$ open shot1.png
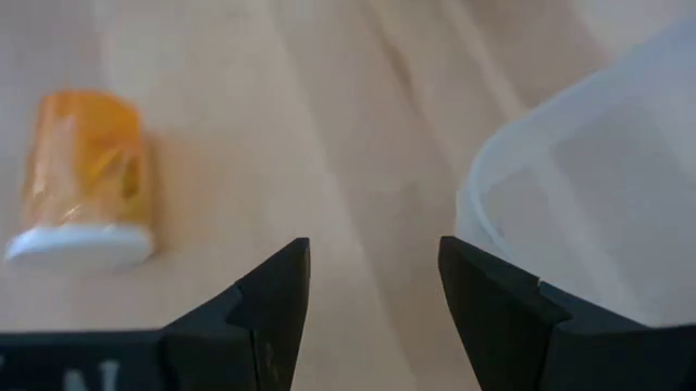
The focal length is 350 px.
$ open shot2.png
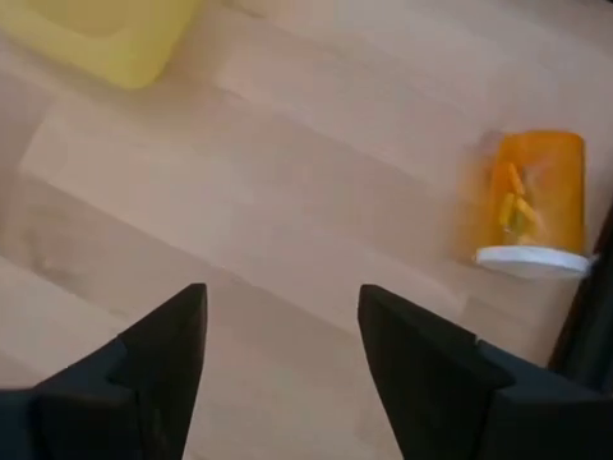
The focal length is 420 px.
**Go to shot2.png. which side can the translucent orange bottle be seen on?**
right

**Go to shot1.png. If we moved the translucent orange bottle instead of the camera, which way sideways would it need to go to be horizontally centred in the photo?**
right

